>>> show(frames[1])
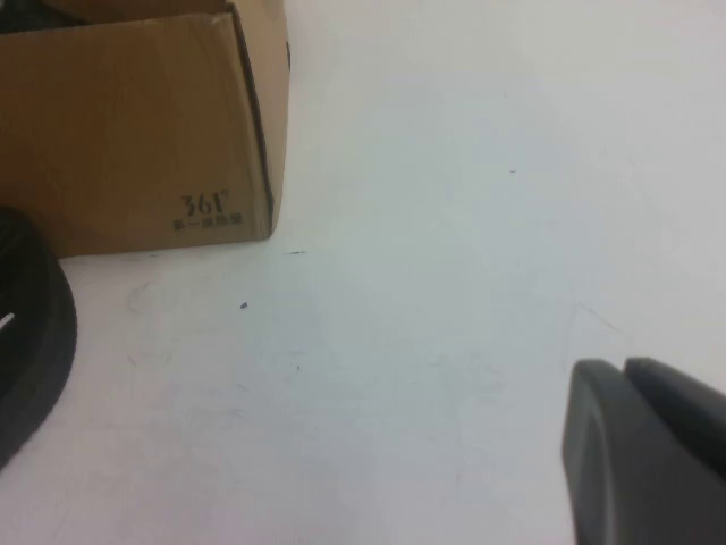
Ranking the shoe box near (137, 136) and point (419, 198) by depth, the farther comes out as point (419, 198).
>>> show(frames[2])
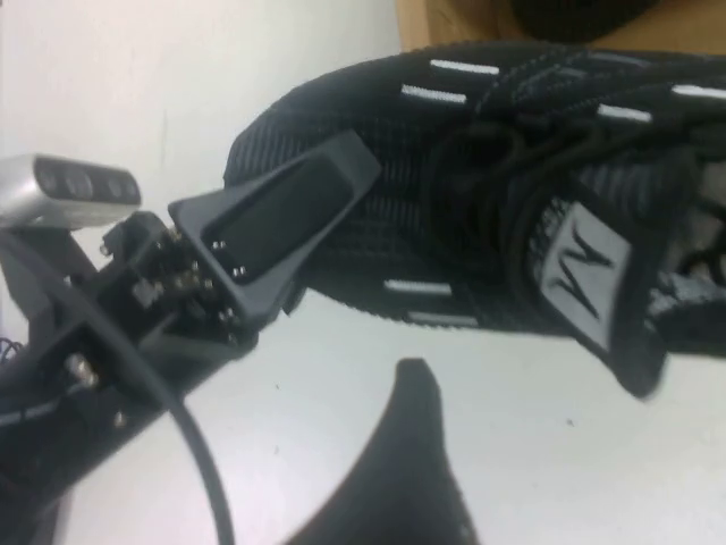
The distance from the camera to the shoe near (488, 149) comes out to 0.216 metres.
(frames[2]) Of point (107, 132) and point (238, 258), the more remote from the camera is point (107, 132).
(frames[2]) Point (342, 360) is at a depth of 0.530 metres.
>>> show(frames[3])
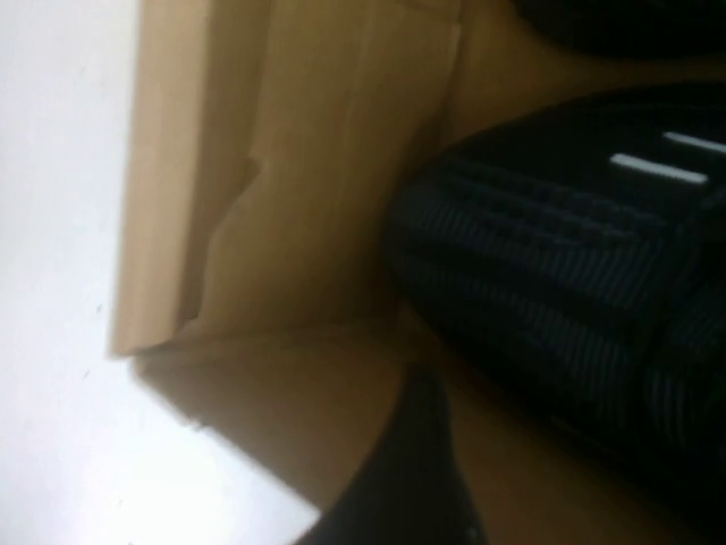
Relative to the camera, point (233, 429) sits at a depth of 0.171 metres.
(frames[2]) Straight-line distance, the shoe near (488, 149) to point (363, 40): 0.357 metres.
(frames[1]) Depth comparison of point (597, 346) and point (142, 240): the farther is point (142, 240).
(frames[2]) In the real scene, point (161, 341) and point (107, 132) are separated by 0.572 metres, point to point.
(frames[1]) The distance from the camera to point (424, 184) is 0.396 metres.
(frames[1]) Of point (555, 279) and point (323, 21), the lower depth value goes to point (555, 279).
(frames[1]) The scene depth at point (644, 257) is 0.336 metres.
